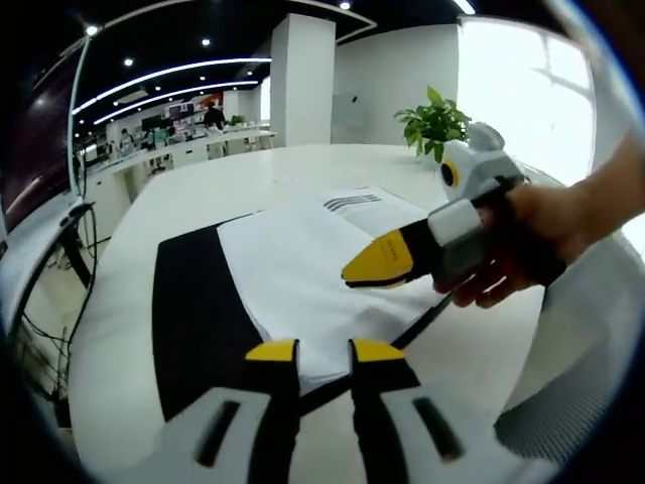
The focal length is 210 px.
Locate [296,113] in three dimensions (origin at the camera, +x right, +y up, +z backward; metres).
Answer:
(-0.372, 1.726, -2.466)

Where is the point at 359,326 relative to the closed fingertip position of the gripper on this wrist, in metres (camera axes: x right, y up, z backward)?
(0.028, -0.018, -0.064)

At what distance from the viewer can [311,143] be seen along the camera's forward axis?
9.298 ft

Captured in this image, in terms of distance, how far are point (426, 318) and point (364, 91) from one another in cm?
358.4

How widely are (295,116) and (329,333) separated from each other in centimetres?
293.4

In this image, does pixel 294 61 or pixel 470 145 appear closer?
pixel 470 145

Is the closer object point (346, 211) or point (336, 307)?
point (336, 307)

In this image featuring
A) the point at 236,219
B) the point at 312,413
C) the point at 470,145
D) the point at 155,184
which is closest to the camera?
the point at 312,413

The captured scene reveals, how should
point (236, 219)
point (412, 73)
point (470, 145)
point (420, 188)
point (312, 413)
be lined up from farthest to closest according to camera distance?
point (412, 73)
point (420, 188)
point (236, 219)
point (470, 145)
point (312, 413)

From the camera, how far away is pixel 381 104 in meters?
2.588

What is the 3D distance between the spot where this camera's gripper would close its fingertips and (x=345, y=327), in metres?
0.067

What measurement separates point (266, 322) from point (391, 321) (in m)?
0.117

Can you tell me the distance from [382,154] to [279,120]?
2.230m

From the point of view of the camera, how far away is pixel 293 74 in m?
2.120

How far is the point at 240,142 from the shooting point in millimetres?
4136

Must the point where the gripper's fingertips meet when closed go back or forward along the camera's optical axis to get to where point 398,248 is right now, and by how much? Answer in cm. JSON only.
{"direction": "forward", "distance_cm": 2.1}

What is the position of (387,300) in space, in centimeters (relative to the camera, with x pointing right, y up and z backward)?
(6.4, -6.0, -20.2)

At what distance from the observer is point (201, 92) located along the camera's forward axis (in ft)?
14.661

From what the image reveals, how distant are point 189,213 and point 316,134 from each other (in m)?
2.849

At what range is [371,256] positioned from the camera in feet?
0.477

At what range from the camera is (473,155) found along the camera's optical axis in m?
0.132

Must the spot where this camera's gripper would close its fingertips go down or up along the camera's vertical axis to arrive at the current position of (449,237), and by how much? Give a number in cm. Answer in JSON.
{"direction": "up", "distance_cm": 6.1}

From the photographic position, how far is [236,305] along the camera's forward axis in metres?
0.198

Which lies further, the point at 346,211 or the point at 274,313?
the point at 346,211

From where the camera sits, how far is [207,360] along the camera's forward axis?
0.142 metres

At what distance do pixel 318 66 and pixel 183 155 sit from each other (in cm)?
213.2

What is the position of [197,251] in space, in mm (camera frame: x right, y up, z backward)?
(-187, -14, -271)
